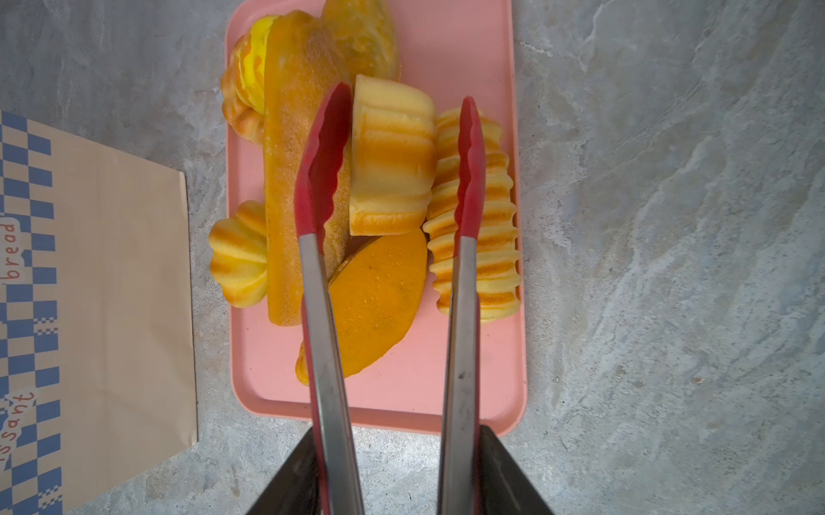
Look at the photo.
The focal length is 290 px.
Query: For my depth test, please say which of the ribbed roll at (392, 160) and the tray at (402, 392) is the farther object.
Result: the tray
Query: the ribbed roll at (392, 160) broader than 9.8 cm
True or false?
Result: false
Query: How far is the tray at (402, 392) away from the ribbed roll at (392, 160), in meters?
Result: 0.175 m
